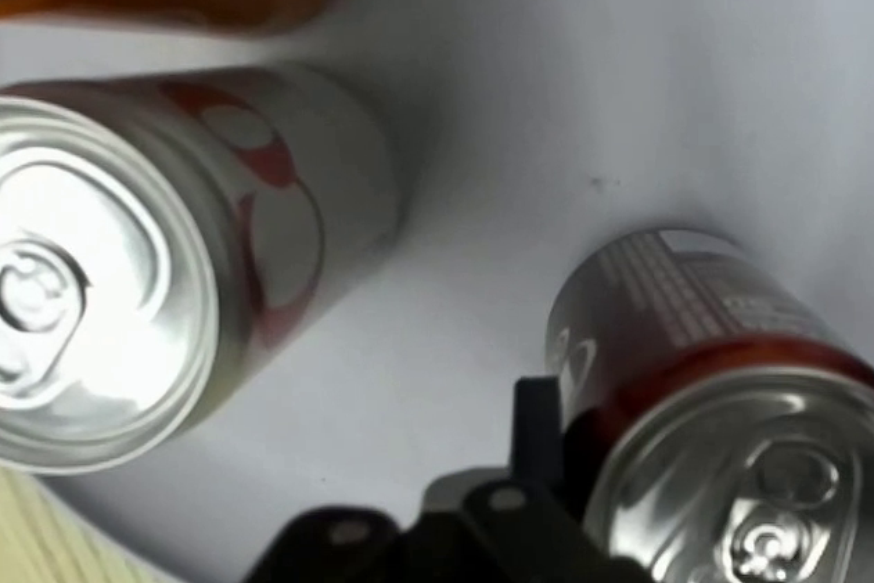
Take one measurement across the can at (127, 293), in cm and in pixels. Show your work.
True span ≈ 5.3 cm
Endpoints: (113, 81), (138, 453)
Span in the image = √((138 - 113)² + (453 - 81)²) = 373 px
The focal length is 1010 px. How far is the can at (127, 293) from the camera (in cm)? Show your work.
Depth = focal length × true span / span in the image = 1010 × 5.3 / 373 = 14.4 cm
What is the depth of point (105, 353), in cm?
14.3
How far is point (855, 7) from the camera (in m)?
0.220
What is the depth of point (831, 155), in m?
0.229
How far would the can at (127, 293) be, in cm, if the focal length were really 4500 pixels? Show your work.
Depth = focal length × true span / span in the image = 4500 × 5.3 / 373 = 63.9 cm
